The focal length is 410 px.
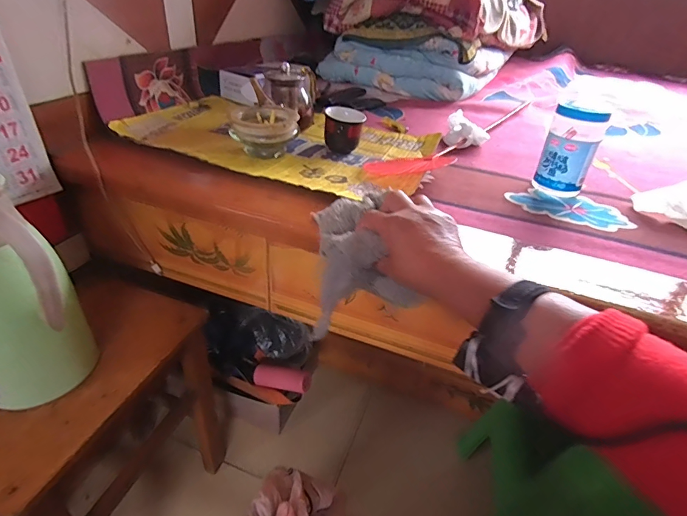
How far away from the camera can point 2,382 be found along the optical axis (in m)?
0.48

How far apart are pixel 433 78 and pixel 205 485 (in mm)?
1108

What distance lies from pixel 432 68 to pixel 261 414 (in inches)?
38.17

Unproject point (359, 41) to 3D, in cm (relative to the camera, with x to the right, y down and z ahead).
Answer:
(4.4, -59.4, 113.5)

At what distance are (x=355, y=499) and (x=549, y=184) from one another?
755 mm

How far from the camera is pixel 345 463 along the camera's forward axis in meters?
0.97

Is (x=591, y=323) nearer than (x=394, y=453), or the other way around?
(x=591, y=323)

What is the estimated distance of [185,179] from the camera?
21.98 inches

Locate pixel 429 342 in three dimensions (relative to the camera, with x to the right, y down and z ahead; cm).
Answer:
(11.6, 11.4, 55.7)

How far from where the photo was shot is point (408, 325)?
55.9cm

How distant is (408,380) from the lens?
108.9cm

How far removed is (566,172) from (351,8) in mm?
777

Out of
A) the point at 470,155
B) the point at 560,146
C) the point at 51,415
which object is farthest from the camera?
the point at 470,155

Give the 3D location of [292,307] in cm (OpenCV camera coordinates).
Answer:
(-7.7, 7.5, 62.4)

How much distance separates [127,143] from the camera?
64.9 centimetres

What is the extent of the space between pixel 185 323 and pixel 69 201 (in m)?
0.27

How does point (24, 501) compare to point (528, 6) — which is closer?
point (24, 501)

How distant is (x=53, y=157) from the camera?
2.012 ft

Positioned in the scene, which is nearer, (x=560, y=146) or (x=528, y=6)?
(x=560, y=146)

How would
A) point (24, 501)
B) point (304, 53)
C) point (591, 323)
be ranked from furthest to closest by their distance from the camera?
point (304, 53), point (24, 501), point (591, 323)

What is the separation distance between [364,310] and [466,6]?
81.9 centimetres

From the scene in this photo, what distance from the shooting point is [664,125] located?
112.1 centimetres

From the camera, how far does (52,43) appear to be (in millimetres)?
567
